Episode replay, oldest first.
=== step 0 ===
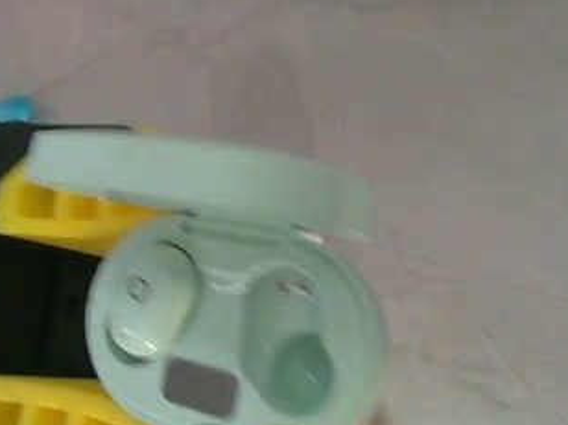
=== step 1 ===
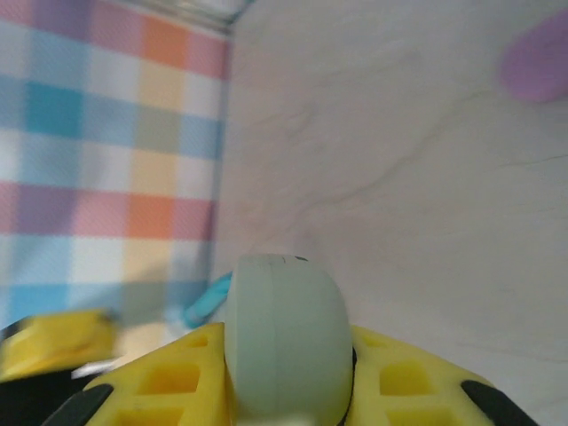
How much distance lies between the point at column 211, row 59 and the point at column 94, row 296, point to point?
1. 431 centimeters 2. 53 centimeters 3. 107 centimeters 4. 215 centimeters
2. 53 centimeters
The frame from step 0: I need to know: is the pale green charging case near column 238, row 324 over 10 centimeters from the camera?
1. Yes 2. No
1. Yes
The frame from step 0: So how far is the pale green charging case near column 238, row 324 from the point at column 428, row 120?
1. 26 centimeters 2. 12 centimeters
1. 26 centimeters
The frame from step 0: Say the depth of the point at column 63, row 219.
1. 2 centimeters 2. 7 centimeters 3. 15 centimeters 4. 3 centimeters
3. 15 centimeters
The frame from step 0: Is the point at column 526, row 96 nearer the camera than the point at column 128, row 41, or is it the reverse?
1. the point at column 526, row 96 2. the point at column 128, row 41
1. the point at column 526, row 96
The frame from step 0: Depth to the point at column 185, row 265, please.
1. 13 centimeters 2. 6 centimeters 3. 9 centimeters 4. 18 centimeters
1. 13 centimeters
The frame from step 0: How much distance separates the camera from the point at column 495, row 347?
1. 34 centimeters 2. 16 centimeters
1. 34 centimeters
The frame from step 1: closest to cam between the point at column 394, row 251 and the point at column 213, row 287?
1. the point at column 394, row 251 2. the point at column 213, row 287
1. the point at column 394, row 251
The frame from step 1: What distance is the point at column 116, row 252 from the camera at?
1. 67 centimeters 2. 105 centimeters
1. 67 centimeters
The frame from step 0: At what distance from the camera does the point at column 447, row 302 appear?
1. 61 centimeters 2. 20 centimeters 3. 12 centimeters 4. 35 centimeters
4. 35 centimeters
